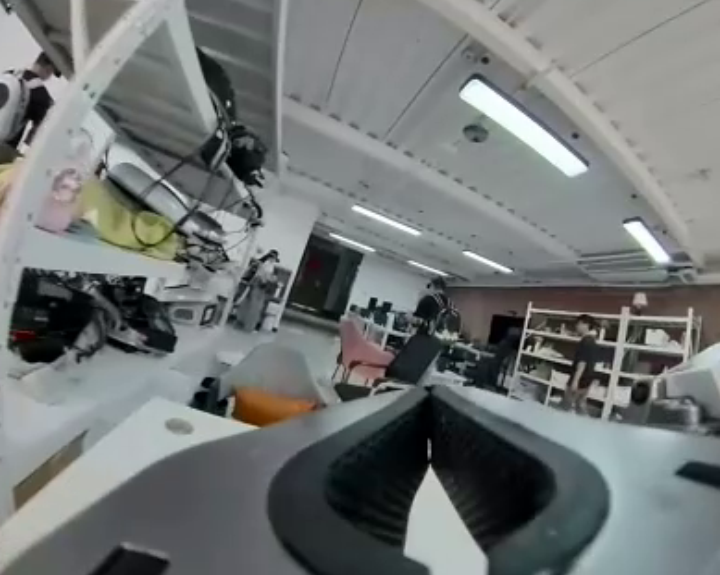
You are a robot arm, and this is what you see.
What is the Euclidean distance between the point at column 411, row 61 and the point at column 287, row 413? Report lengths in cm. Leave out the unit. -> 243.3
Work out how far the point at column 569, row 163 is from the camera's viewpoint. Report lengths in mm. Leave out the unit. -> 1590
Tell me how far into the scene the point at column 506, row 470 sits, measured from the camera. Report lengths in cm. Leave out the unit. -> 6.2
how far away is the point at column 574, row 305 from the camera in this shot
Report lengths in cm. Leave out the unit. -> 394.8
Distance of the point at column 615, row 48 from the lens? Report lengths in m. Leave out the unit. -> 0.832
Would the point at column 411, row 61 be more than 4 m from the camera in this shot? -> Nope.
